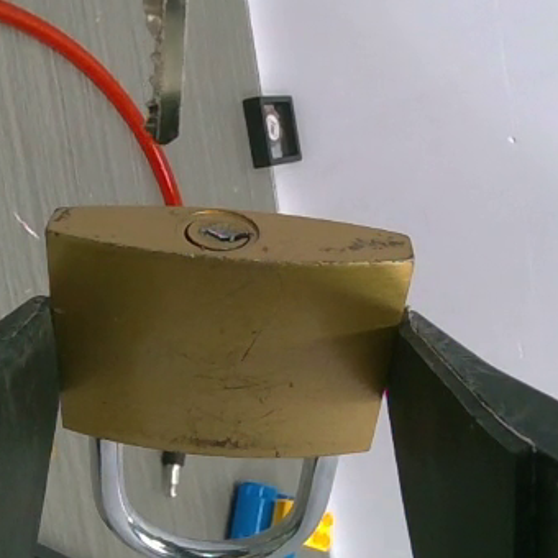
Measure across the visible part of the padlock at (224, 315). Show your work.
Physical size ≈ 5.0 cm
Edges: (214, 456), (232, 212)
Apparent size = √((232 − 214)² + (456 − 212)²) = 245 px
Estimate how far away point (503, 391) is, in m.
0.097
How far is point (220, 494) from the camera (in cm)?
60.9
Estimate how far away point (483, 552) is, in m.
0.088
